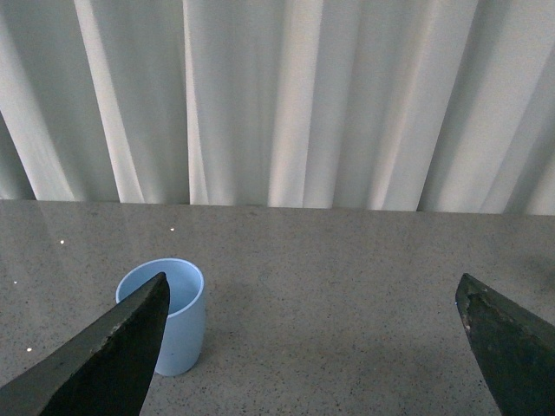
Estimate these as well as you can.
Q: Would a 10 inches advance of the TCP along its approach vector fall short of the blue cup located at [180, 316]? Reply YES or NO.
A: NO
Q: In this wrist-cam shot, is the blue cup located at [180, 316] on the left or the right side of the fingers?
A: left
